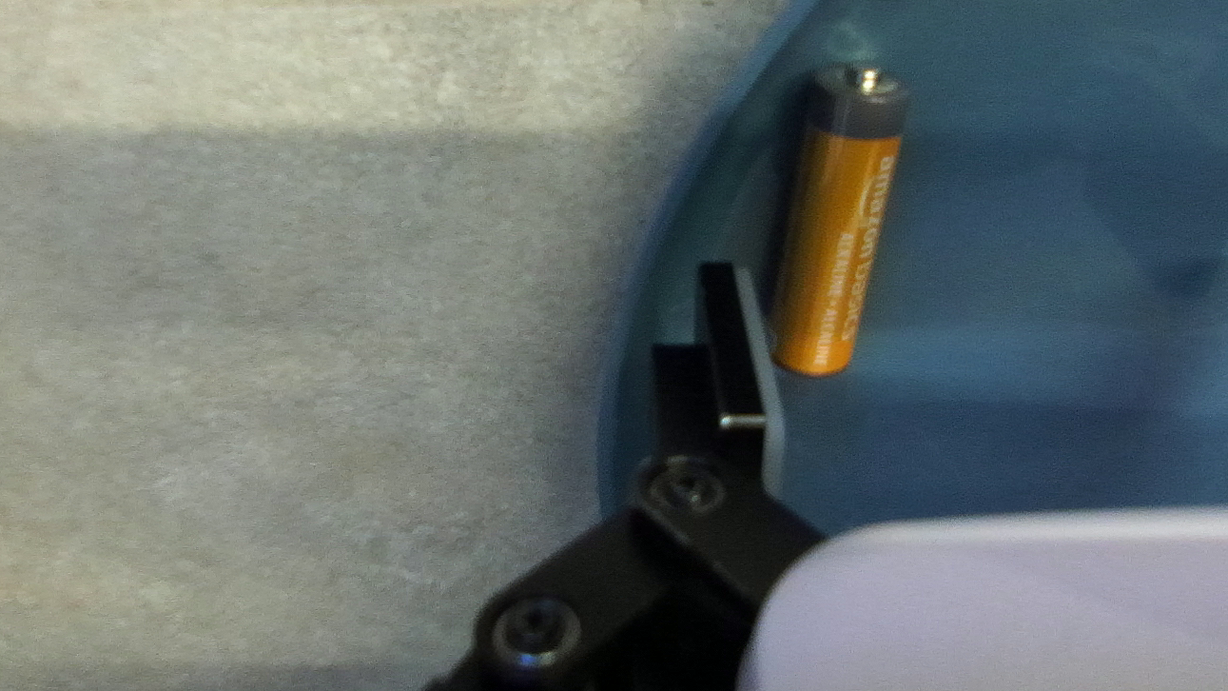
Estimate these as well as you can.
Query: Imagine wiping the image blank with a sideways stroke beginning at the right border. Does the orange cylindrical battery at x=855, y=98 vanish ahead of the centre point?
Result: yes
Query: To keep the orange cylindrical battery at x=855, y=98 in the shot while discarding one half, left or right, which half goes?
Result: left
